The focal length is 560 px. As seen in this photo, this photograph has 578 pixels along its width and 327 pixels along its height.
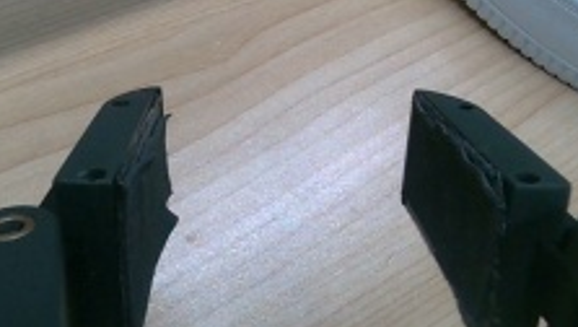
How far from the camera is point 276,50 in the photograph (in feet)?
0.617

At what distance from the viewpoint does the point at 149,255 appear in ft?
0.301

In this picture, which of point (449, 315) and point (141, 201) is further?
point (449, 315)

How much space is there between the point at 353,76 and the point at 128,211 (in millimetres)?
126

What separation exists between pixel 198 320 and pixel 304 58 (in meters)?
0.094

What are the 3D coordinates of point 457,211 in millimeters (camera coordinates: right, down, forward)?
(27, 8, 93)

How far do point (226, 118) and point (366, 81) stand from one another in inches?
2.01

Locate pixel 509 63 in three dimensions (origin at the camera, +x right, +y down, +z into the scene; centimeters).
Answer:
(8.0, -3.7, 21.0)

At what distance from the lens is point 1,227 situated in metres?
0.073

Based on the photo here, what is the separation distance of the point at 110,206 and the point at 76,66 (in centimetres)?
10.7

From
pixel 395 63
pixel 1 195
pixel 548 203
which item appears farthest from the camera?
pixel 395 63

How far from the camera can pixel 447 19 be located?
215 mm

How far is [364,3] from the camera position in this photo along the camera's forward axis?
20.9 centimetres

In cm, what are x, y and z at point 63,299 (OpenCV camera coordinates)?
(-2.5, 1.5, 6.2)

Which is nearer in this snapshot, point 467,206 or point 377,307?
point 467,206

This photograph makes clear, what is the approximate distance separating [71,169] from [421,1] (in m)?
0.173

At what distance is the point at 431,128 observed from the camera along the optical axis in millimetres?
100

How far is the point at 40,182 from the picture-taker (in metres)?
0.147

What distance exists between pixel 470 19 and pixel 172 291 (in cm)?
15.2

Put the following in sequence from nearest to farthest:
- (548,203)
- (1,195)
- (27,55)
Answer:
1. (548,203)
2. (1,195)
3. (27,55)

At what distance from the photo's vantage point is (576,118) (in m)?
0.203

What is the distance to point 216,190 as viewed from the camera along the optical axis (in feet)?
0.518

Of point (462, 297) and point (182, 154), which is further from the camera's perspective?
point (182, 154)
